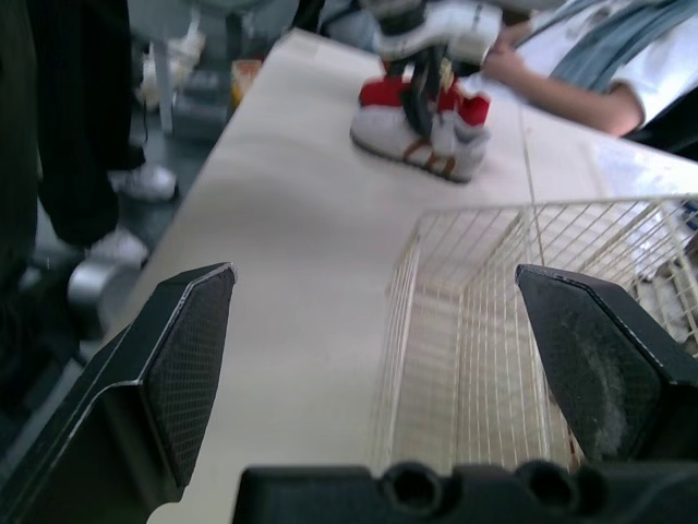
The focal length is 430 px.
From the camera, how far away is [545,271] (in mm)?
92

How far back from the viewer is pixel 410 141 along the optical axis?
45.6 cm

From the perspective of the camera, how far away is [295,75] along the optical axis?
1.805ft

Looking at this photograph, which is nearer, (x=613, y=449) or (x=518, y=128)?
(x=613, y=449)

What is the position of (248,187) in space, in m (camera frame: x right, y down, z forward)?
(-0.100, -0.071, 0.413)

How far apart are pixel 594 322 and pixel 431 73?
1.245 feet

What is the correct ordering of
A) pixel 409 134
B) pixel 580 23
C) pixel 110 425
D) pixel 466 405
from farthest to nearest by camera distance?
1. pixel 580 23
2. pixel 409 134
3. pixel 466 405
4. pixel 110 425

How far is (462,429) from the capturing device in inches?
12.00

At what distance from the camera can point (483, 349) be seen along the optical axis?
0.348 m

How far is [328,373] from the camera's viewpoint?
0.313 meters

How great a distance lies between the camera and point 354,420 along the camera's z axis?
296 mm

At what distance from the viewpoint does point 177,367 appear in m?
0.068

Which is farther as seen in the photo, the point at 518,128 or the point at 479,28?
the point at 518,128

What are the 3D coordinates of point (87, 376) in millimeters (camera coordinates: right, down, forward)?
(-38, 16, 60)

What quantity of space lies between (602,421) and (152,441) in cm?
7.2

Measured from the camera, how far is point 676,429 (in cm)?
6.0

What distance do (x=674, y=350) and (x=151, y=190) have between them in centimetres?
131.7

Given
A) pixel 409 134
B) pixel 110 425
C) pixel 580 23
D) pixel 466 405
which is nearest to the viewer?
pixel 110 425

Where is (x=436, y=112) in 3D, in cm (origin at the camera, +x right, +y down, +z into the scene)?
(9.0, -15.5, 44.7)

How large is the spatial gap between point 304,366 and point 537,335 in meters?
0.240

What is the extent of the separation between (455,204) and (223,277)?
394mm

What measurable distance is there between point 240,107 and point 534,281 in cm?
46.1

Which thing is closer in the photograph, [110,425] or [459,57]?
[110,425]
